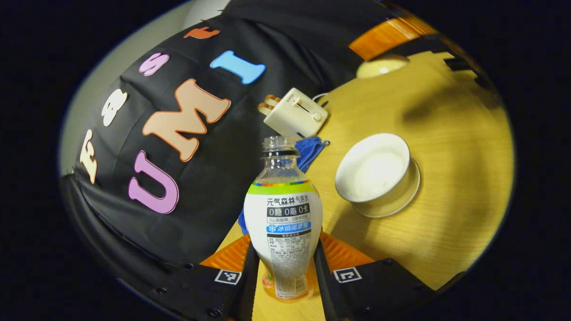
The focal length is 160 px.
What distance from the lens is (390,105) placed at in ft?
0.790

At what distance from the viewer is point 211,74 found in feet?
1.981

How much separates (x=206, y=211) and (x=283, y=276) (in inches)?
25.75

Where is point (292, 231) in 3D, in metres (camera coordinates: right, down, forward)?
(0.004, 0.049, 0.085)

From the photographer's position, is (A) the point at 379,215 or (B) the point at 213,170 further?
(B) the point at 213,170

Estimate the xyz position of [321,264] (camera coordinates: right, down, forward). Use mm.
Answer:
(23, 75, 75)

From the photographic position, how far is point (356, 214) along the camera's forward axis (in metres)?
0.159

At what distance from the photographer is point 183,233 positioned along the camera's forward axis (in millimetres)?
544

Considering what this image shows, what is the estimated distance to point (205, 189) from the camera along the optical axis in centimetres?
61.4

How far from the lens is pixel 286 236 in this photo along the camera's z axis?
0.278ft

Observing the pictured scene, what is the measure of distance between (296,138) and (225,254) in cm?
45.0

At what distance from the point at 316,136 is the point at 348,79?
0.553 metres

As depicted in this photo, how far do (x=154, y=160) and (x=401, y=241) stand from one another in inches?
33.01

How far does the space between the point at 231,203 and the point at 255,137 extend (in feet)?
1.218

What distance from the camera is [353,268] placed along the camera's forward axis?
0.194ft

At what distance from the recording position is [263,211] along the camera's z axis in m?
0.090

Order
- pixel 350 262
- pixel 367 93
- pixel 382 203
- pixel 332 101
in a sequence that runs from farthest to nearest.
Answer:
1. pixel 332 101
2. pixel 367 93
3. pixel 382 203
4. pixel 350 262

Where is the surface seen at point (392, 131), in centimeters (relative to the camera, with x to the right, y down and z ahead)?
(16.9, -5.5, 19.6)

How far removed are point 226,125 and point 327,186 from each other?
0.584 meters

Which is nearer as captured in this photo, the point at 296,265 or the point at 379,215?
the point at 296,265

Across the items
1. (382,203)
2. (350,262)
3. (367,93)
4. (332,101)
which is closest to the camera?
(350,262)

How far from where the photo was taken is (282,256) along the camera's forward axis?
86mm

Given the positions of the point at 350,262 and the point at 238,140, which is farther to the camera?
the point at 238,140
